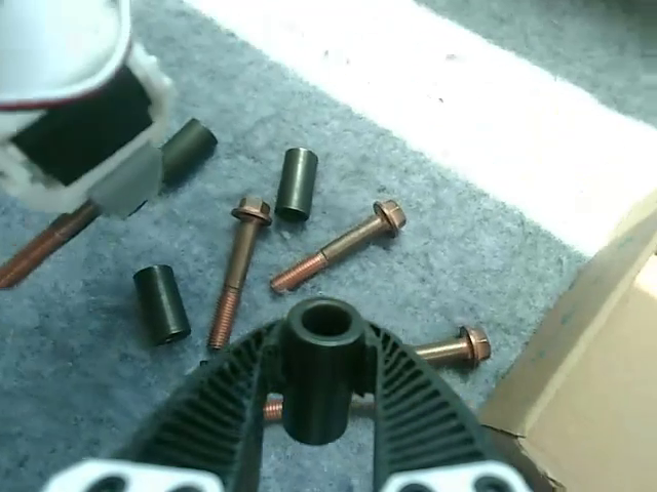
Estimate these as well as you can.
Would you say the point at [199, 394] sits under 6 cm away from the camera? no
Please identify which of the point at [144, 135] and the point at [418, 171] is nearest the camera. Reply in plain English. The point at [144, 135] is nearer the lens.
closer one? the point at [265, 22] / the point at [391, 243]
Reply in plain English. Going with the point at [391, 243].
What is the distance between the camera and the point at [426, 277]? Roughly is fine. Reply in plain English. I'd estimate 24 cm.
